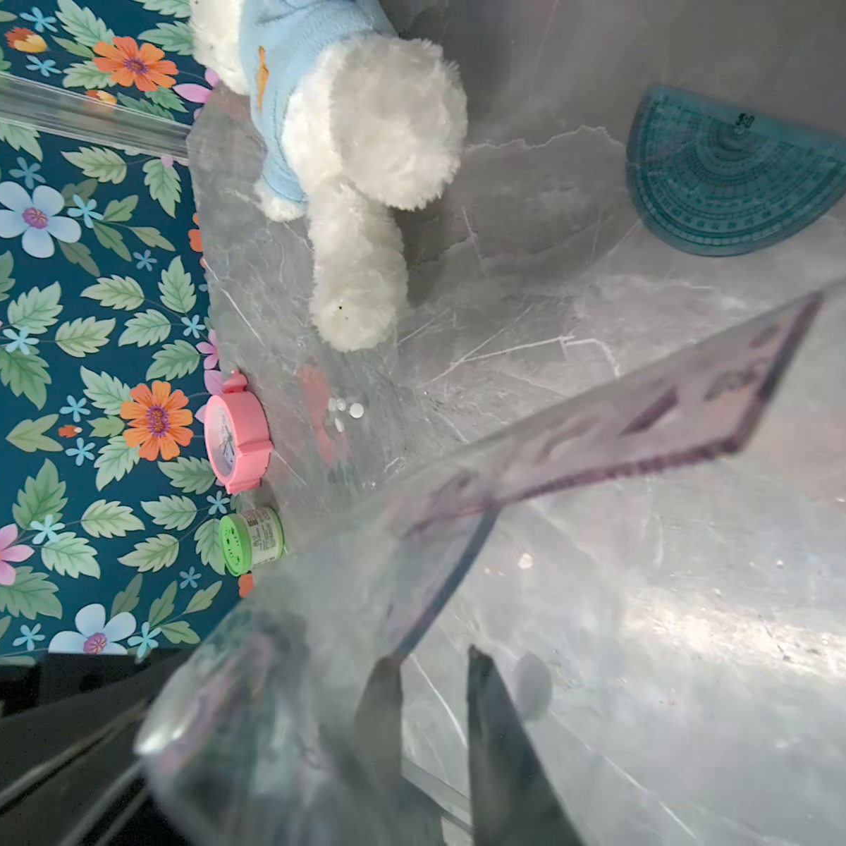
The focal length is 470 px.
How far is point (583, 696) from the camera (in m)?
0.296
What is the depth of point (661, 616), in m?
0.255
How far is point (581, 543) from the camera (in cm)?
28.6
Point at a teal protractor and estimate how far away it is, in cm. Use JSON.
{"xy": [734, 178], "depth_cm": 21.1}
